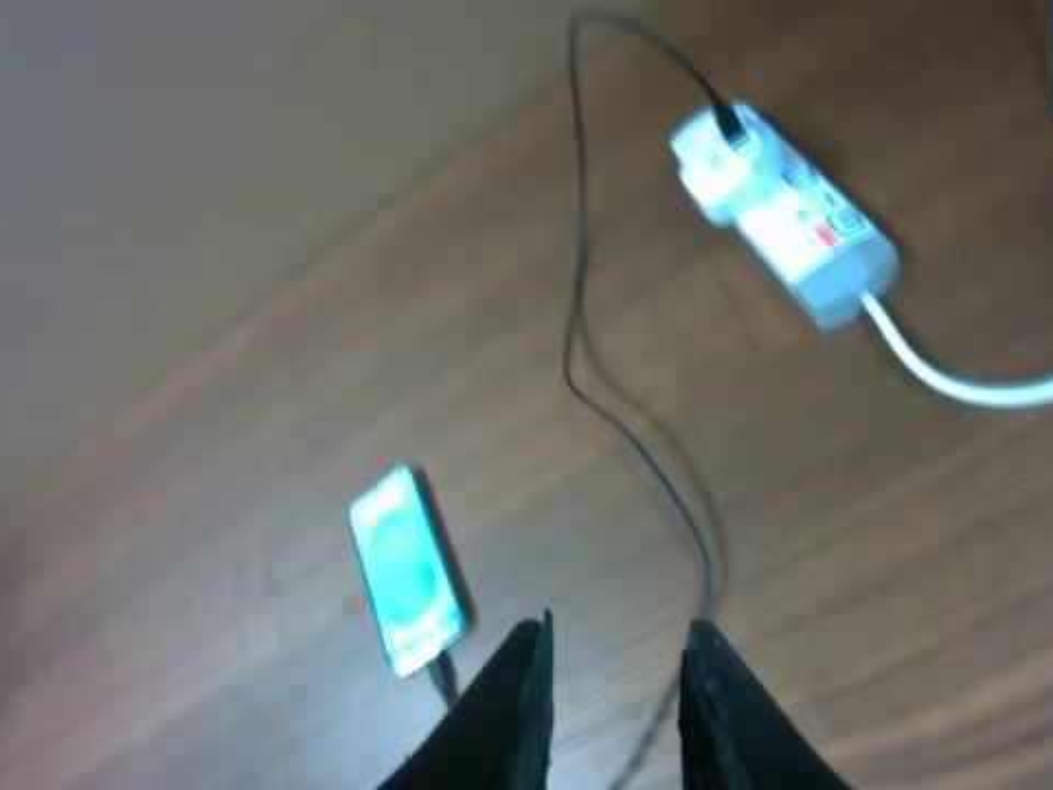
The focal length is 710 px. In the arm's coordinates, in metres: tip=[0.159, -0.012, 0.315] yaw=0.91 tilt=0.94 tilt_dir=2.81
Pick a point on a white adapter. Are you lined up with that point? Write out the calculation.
White adapter: pixel (757, 187)
Where the gripper would land, going straight down: (875, 711)
Error right in the picture ≈ -0.028 m
Error up in the picture ≈ 0.326 m
Picture right, in the arm's axes = (cos(yaw), sin(yaw)) = (cos(0.91), sin(0.91)) = (0.614, 0.790)
Picture up, in the arm's axes = (-sin(yaw), cos(yaw)) = (-0.790, 0.614)
Move = error right × picture right + error up × picture up = -0.028 × (0.614, 0.790) + 0.326 × (-0.790, 0.614) = (-0.275, 0.178) m
Target = tip + move = (0.159, -0.012) + (-0.275, 0.178) = (-0.116, 0.166) m
Length of the move = √((-0.275)² + 0.178²) = 0.328 m
Lined up (within 0.02 m)? 0.328 ≥ 0.02, so no
